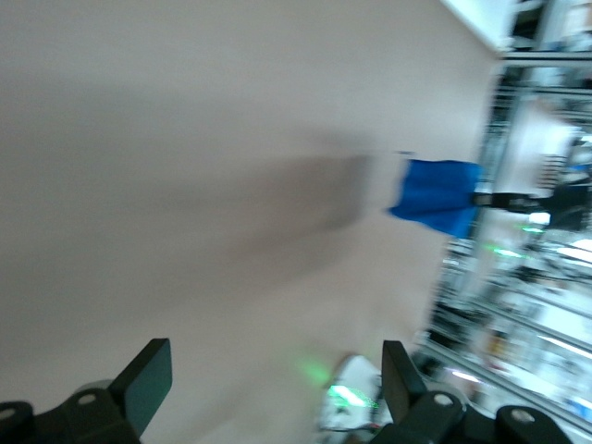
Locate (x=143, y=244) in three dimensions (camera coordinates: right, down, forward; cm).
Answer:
(-18.5, 2.2, 42.7)

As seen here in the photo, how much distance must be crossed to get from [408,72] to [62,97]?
675 millimetres

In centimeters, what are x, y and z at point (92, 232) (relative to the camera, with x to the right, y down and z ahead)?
(-21.9, 0.7, 37.9)

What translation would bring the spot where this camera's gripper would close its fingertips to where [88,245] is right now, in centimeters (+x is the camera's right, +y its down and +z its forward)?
(-21.4, -4.1, 21.4)

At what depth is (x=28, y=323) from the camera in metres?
0.36

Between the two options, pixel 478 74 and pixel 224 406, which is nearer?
pixel 224 406

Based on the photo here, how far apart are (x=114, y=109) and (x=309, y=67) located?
0.994ft

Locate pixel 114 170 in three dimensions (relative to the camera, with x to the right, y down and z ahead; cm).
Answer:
(-19.6, -5.9, 37.8)

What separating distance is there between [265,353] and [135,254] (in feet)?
1.14

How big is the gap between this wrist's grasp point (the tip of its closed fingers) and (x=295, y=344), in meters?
0.60

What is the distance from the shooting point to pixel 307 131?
0.59 metres

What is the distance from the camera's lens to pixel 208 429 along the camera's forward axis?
609mm

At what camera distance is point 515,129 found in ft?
5.59

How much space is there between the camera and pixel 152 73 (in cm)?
37.8

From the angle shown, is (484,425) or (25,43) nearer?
(484,425)

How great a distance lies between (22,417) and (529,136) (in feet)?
7.45

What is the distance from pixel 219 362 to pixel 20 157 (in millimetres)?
408

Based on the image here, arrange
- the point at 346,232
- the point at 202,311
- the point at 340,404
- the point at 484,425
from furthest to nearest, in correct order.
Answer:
the point at 340,404 → the point at 346,232 → the point at 202,311 → the point at 484,425

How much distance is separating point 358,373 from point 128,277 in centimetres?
70.4

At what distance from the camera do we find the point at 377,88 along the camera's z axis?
0.70m

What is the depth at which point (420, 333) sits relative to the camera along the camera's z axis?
1.41 meters

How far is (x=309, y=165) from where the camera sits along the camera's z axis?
612mm

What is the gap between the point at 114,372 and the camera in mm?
443

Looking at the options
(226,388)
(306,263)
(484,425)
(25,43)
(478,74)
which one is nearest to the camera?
(484,425)

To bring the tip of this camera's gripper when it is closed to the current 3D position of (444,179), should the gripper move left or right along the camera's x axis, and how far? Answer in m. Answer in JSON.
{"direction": "right", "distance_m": 0.258}

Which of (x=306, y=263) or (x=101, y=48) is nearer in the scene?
(x=101, y=48)

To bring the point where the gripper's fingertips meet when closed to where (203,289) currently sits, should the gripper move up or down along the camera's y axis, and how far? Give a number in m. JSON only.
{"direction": "down", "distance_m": 0.028}
